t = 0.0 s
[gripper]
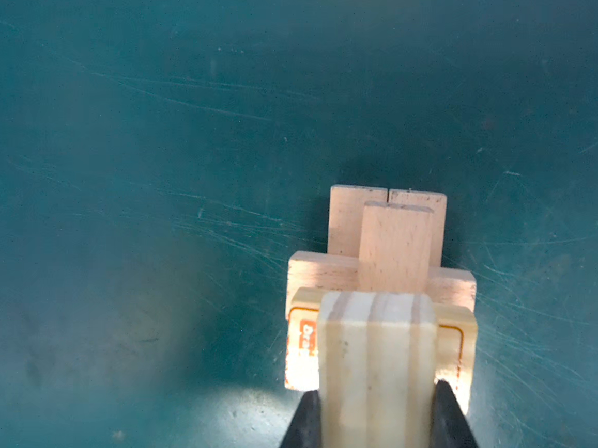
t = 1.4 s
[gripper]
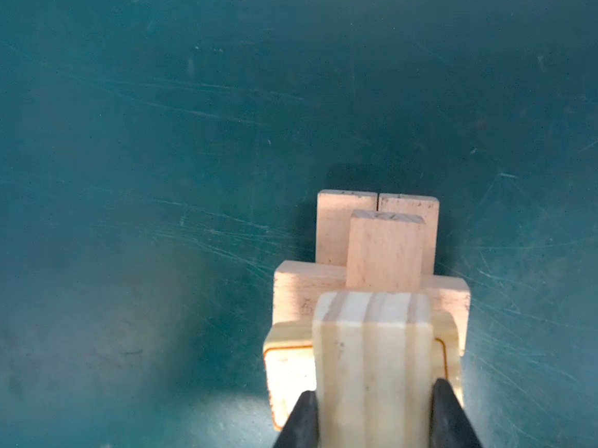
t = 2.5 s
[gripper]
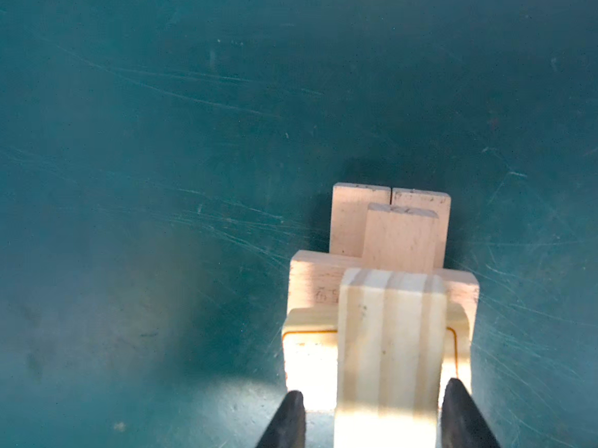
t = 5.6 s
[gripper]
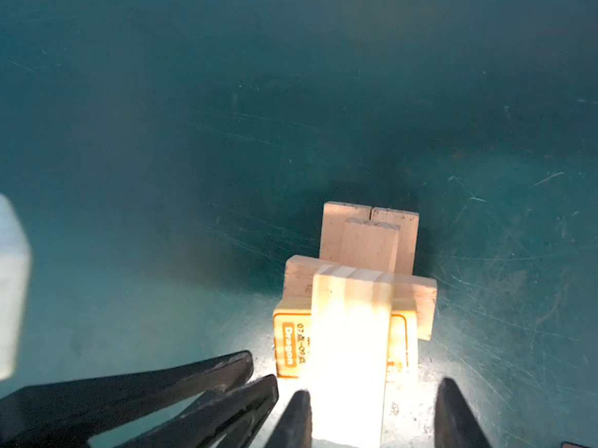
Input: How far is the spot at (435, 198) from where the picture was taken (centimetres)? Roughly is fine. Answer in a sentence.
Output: The distance from the camera to the spot at (435, 198) comes out to 18 cm.
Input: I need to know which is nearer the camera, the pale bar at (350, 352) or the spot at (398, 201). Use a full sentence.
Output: Of the pale bar at (350, 352) and the spot at (398, 201), the lower depth value goes to the pale bar at (350, 352).
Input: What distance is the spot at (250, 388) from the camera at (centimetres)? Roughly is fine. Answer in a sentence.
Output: The distance from the camera to the spot at (250, 388) comes out to 14 cm.
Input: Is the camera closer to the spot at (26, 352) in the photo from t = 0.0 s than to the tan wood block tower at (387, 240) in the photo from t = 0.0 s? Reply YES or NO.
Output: NO
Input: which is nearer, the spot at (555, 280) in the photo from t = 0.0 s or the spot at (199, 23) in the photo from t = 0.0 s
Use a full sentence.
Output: Between the spot at (199, 23) in the photo from t = 0.0 s and the spot at (555, 280) in the photo from t = 0.0 s, the nearer to the camera turns out to be the spot at (555, 280) in the photo from t = 0.0 s.
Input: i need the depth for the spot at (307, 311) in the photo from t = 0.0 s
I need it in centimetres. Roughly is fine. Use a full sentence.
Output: The z-distance from the camera to the spot at (307, 311) in the photo from t = 0.0 s is 12 cm.
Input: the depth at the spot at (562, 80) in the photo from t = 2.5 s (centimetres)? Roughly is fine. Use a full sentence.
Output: The distance from the camera to the spot at (562, 80) in the photo from t = 2.5 s is 13 cm.
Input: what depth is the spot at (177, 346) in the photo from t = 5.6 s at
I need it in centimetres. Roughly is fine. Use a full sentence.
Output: The photo places the spot at (177, 346) in the photo from t = 5.6 s at a depth of 24 cm.
